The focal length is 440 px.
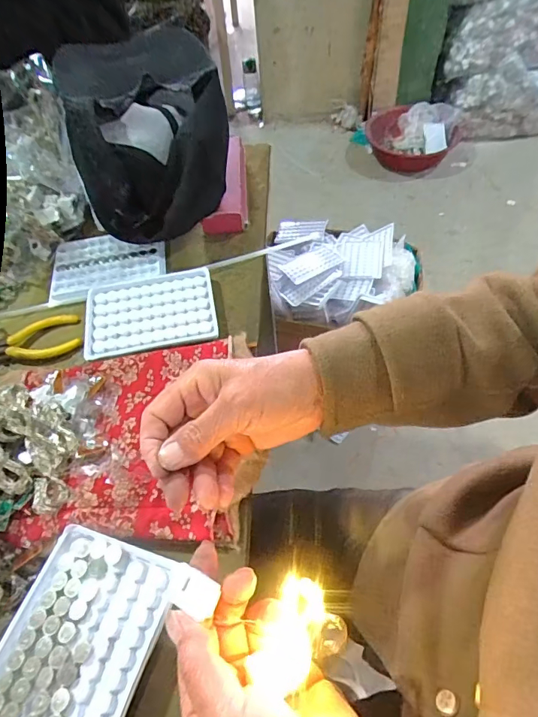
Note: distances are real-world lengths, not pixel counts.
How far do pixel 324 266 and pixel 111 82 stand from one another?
0.582 meters

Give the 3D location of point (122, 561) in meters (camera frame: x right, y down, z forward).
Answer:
(-0.102, 0.142, 0.305)

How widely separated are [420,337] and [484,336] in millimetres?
44

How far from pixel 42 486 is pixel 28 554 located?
4.6 cm

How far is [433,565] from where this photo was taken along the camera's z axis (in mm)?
354

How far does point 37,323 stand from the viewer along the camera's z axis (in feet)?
1.486

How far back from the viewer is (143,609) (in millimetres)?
287

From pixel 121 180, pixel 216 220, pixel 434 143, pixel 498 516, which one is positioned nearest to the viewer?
pixel 498 516

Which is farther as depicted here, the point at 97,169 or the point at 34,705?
the point at 97,169

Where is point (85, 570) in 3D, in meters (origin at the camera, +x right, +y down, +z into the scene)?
(-0.126, 0.145, 0.299)

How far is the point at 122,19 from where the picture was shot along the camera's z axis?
722 millimetres

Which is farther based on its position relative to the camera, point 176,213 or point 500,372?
point 176,213

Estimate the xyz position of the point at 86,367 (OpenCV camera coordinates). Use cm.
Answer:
(-16.6, 0.9, 39.8)

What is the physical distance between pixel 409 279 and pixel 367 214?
0.740 meters

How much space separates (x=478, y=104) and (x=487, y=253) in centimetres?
63.0

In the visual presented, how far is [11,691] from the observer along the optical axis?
0.261m

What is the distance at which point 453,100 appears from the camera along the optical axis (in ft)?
5.471

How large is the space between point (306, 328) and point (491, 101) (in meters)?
1.319

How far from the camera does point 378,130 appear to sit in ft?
5.616

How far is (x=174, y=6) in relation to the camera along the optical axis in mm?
1537

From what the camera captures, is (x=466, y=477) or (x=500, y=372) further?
(x=466, y=477)

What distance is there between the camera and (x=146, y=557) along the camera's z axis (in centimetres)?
30.5

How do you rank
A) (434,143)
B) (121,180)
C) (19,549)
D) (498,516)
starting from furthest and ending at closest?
(434,143), (121,180), (498,516), (19,549)
